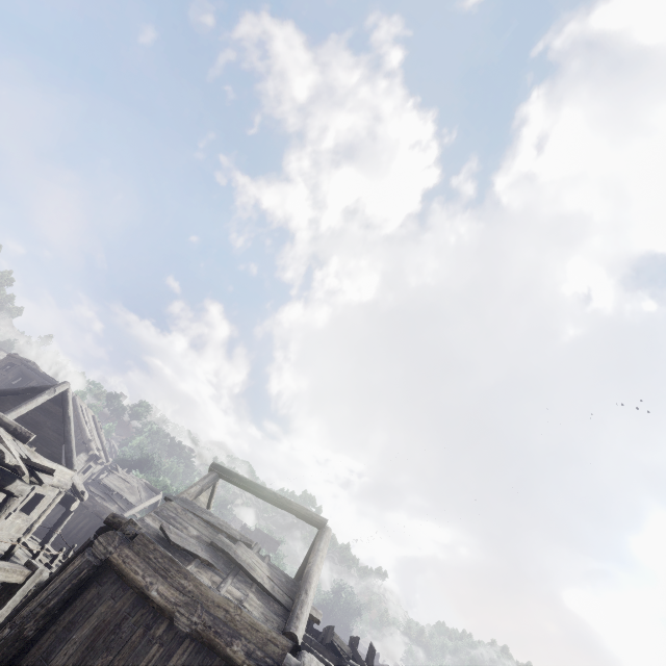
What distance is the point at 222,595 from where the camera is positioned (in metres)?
7.52

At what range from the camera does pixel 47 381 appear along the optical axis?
33.8 m

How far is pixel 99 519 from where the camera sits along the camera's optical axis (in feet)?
85.1

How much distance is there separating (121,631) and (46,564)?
1141 cm

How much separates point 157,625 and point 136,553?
1.54 metres

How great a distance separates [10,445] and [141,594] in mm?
8000

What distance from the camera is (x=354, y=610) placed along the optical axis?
195 ft

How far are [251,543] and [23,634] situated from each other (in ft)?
16.1

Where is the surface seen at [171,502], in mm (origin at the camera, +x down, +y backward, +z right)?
(5054, -9953, -4837)

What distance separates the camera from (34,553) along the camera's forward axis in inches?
570

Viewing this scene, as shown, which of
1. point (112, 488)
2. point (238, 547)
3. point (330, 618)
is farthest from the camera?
point (330, 618)

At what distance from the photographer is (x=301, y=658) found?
688cm

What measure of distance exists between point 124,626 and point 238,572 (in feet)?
8.24

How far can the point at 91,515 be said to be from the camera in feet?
85.4

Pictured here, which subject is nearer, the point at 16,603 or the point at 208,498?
the point at 16,603

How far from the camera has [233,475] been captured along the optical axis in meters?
13.1

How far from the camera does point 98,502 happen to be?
26672 mm

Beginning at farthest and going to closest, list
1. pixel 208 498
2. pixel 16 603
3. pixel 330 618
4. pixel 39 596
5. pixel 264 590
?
pixel 330 618
pixel 208 498
pixel 264 590
pixel 39 596
pixel 16 603

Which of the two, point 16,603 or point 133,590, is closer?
point 16,603

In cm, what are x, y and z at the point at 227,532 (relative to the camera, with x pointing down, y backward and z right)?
(579, -968, -307)

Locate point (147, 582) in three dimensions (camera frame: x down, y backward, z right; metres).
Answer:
(5.49, -7.34, -4.09)

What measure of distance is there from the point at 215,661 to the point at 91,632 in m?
2.62

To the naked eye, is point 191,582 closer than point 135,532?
Yes
